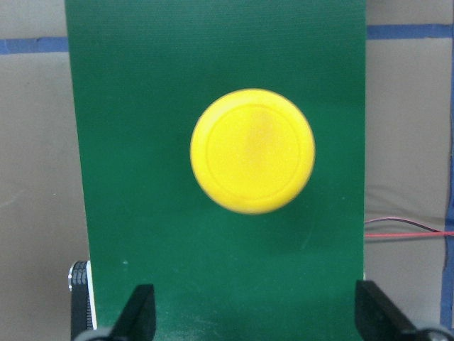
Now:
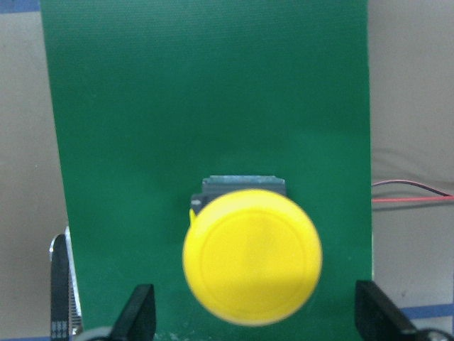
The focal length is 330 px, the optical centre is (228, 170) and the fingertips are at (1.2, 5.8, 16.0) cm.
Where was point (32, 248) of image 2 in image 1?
[49, 270]
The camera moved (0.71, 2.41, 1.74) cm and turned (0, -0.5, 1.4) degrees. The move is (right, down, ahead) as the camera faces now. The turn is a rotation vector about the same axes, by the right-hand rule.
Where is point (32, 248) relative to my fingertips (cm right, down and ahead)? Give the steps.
Match in image 1: (49, 270)
Lens distortion: small
With the camera's turn undone = (49, 270) rotated by (0, 0.5, -1.4) degrees = (55, 274)
Shift in y = 274 − 248 = 26 px
Pixels from centre = 274 − 170 = 104 px
Depth = (focal length × move down − pixels from centre × move ahead) / shift = (330 × 2.41 − 104 × 1.74) / 26 = (795.3 − 180.96) / 26 = 614.34 / 26 = 23.6 cm
Right of the camera = (x − centre x) × depth / focal length = (32 − 228) × 23.6 / 330 = -14.0 cm
Down from the camera = (y − centre y) × depth / focal length = (248 − 170) × 23.6 / 330 = 5.6 cm
From the fingertips = (right, down, depth) − fingertips = (-14.0, 5.6, 23.6) − (1.2, 5.8, 16.0) = (-15.2, -0.2, 7.6) cm
Would the fingertips close on that exact spot? no
